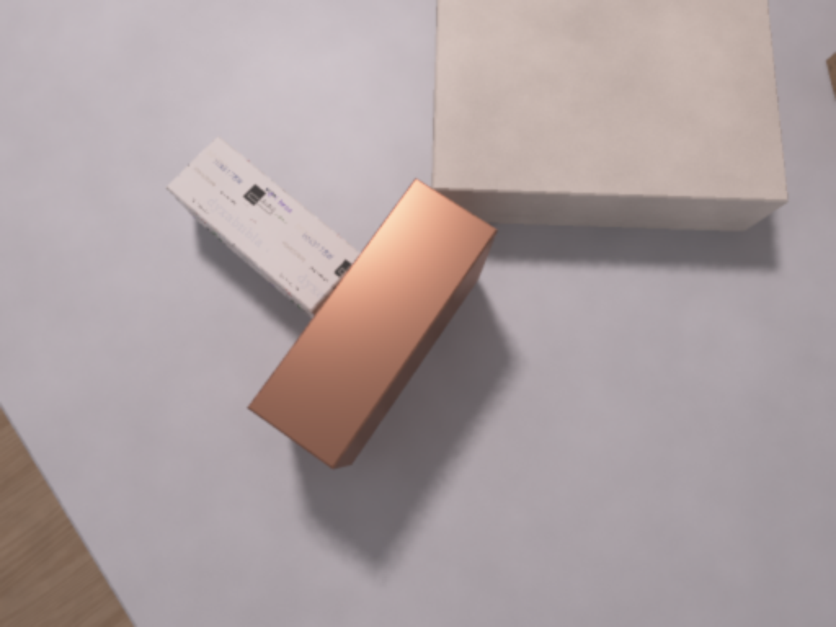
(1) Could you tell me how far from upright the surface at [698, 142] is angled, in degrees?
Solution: 90
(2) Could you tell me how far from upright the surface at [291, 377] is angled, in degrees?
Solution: 90
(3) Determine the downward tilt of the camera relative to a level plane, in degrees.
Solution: 78
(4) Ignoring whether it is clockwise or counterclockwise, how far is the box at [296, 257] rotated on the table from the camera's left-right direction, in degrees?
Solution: 40
